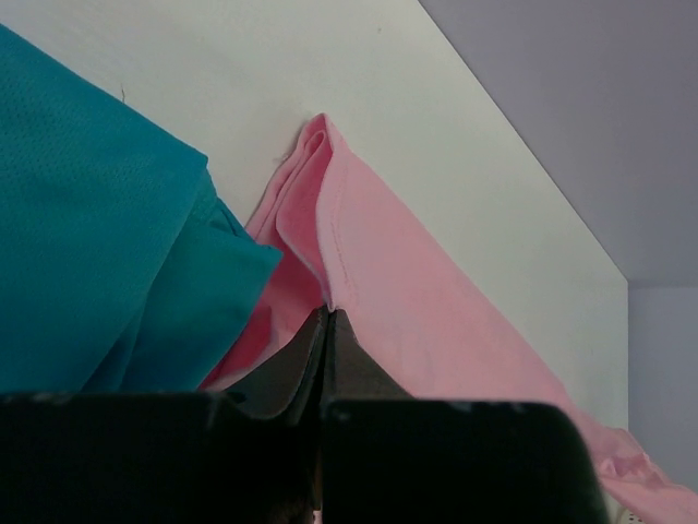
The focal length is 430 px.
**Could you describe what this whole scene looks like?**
Two pieces of fabric, one teal and one pink, lie on a plain whitish surface. A dark gripper reaches in from the bottom, with its tips at a folded edge of the pink fabric. Beyond the pale surface there is a plain greyish area on the right.

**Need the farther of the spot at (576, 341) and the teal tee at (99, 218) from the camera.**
The spot at (576, 341)

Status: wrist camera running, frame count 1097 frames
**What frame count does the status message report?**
The status message reports 1097 frames.

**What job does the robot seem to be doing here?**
It seems to be picking up or handling a piece of pink cloth.

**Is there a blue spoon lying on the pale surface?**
No, there isn't one.

